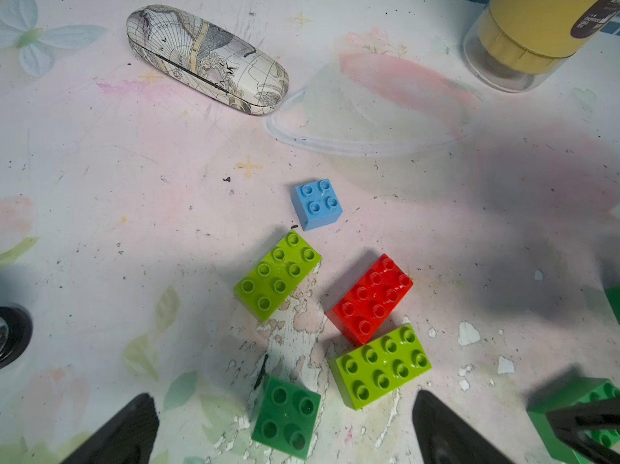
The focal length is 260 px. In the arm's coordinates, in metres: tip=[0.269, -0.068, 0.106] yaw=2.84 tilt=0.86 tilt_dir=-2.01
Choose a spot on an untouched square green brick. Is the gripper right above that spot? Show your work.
Untouched square green brick: pixel (288, 417)
Going straight down, the gripper lands at: (261, 378)
Offset right in the picture ≈ 0.012 m
Offset up in the picture ≈ -0.016 m
Picture right, in the arm's axes = (cos(yaw), sin(yaw)) = (cos(2.84), sin(2.84)) = (-0.955, 0.297)
Picture up, in the arm's axes = (-sin(yaw), cos(yaw)) = (-0.297, -0.955)
Move = offset right × picture right + offset up × picture up = 0.012 × (-0.955, 0.297) + (-0.016) × (-0.297, -0.955) = (-0.007, 0.019) m
New position = tip + move = (0.269, -0.068) + (-0.007, 0.019) = (0.262, -0.049) m
Length of the move = √((-0.007)² + 0.019²) = 0.02025 m
Lined up (within 0.02 m)? 0.02025 ≥ 0.02, so no
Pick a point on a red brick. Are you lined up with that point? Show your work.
Red brick: pixel (371, 298)
Going straight down, the gripper lands at: (261, 378)
Offset right in the picture ≈ 0.079 m
Offset up in the picture ≈ 0.050 m
Picture right, in the arm's axes = (cos(yaw), sin(yaw)) = (cos(2.84), sin(2.84)) = (-0.955, 0.297)
Picture up, in the arm's axes = (-sin(yaw), cos(yaw)) = (-0.297, -0.955)
Move = offset right × picture right + offset up × picture up = 0.079 × (-0.955, 0.297) + 0.050 × (-0.297, -0.955) = (-0.090, -0.024) m
New position = tip + move = (0.269, -0.068) + (-0.090, -0.024) = (0.179, -0.092) m
Length of the move = √((-0.090)² + (-0.024)²) = 0.093 m
Lined up (within 0.02 m)? 0.093 ≥ 0.02, so no
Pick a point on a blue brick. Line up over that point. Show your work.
Blue brick: pixel (317, 204)
Going straight down, the gripper lands at: (261, 378)
Offset right in the picture ≈ 0.040 m
Offset up in the picture ≈ 0.120 m
Picture right, in the arm's axes = (cos(yaw), sin(yaw)) = (cos(2.84), sin(2.84)) = (-0.955, 0.297)
Picture up, in the arm's axes = (-sin(yaw), cos(yaw)) = (-0.297, -0.955)
Move = offset right × picture right + offset up × picture up = 0.040 × (-0.955, 0.297) + 0.120 × (-0.297, -0.955) = (-0.074, -0.103) m
New position = tip + move = (0.269, -0.068) + (-0.074, -0.103) = (0.195, -0.171) m
Length of the move = √((-0.074)² + (-0.103)²) = 0.127 m
Lined up before moving (within 0.02 m)? 0.127 ≥ 0.02, so no
